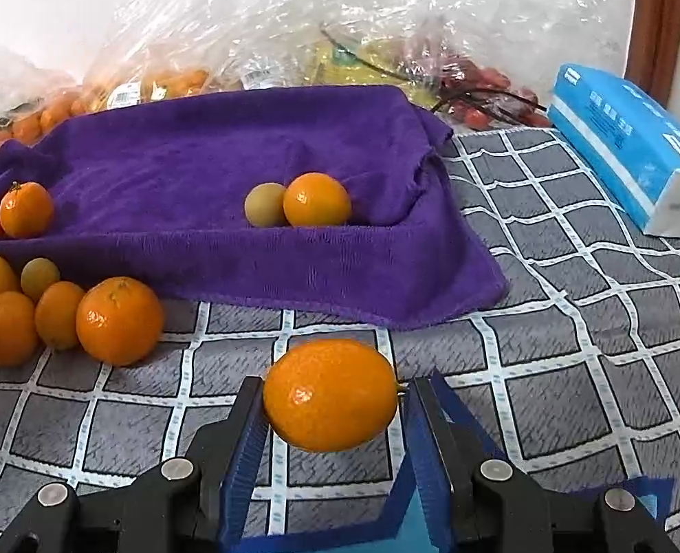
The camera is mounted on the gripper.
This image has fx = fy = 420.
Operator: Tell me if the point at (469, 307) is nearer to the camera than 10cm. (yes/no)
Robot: no
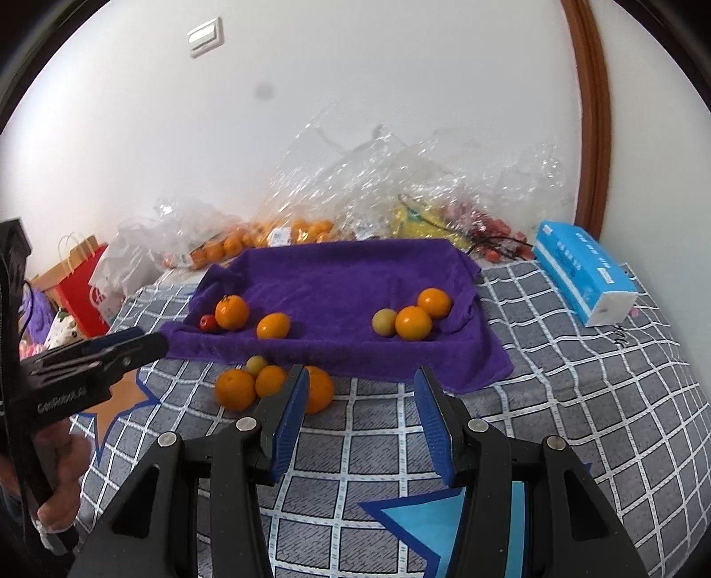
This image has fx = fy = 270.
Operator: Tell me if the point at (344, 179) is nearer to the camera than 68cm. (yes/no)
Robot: yes
